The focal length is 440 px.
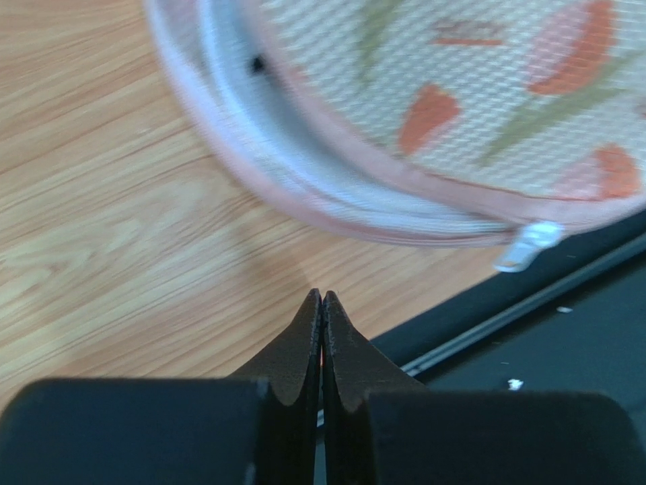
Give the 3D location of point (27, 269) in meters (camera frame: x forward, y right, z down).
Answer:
(0.156, -0.107, 0.010)

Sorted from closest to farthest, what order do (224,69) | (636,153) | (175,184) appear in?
1. (636,153)
2. (224,69)
3. (175,184)

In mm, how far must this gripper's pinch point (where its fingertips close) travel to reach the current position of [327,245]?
27

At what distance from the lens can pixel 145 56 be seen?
0.15m

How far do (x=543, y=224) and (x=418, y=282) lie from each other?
0.210 feet

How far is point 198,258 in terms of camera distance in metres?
0.16

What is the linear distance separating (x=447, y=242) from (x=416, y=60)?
76 millimetres

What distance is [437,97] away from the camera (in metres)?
0.11

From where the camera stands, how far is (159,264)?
16.1 centimetres

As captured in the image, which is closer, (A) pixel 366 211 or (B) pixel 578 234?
(A) pixel 366 211

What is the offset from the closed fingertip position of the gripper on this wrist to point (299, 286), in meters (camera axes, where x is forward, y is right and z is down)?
(0.019, -0.009, -0.004)

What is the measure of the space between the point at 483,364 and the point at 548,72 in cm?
11.6

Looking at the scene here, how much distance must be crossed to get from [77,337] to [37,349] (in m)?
0.01

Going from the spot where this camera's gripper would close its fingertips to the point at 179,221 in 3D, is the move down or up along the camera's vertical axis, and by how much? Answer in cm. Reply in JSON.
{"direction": "up", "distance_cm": 2.8}

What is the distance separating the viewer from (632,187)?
0.11 metres

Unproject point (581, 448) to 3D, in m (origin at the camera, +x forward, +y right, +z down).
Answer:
(0.031, 0.018, 0.015)

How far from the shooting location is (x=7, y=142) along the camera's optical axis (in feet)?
0.49

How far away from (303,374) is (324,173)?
0.07 m

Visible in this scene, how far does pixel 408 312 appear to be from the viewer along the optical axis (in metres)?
0.17

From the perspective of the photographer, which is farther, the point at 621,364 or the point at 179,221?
the point at 621,364

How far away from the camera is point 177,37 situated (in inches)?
5.31

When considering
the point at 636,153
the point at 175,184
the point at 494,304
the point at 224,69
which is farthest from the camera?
the point at 494,304

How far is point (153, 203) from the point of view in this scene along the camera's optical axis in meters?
0.16

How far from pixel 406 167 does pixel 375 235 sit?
0.153ft

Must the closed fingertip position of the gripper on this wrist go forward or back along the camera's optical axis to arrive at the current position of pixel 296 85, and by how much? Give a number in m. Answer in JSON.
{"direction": "back", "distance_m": 0.038}

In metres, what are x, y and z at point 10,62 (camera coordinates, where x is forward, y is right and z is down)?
(0.147, -0.106, -0.061)
